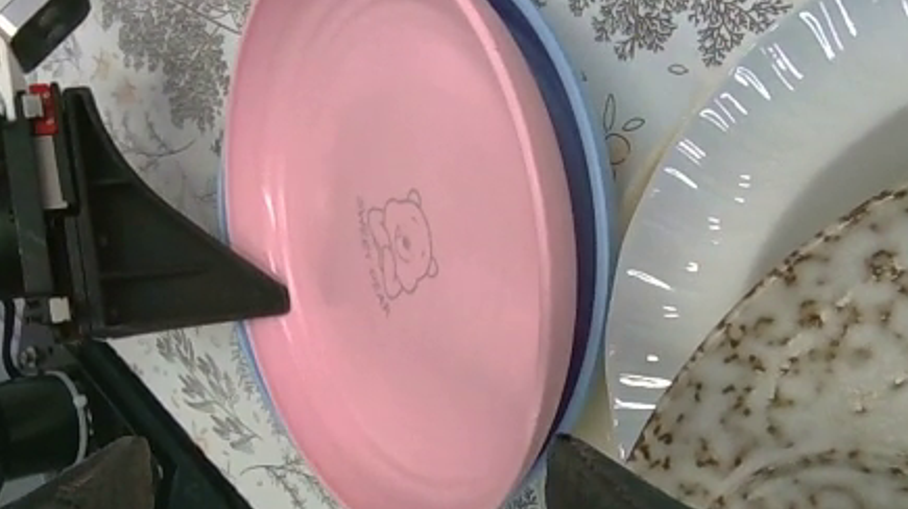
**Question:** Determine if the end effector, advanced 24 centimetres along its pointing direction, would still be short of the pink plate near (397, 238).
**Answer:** No

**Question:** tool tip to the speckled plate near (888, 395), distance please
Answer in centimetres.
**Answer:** 11.6 centimetres

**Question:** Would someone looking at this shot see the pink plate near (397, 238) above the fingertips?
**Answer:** Yes

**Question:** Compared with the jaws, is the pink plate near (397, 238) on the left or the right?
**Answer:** Right

